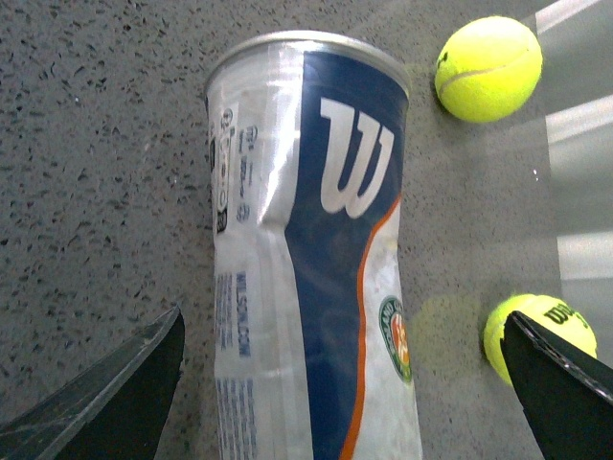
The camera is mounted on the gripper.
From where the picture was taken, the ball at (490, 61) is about 8.6 in away.
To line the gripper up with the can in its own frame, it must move 1.9 in up.
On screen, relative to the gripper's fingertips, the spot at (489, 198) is higher.
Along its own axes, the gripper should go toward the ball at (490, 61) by 3.8 in right and 1.8 in up.
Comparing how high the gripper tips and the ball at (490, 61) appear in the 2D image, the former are lower.
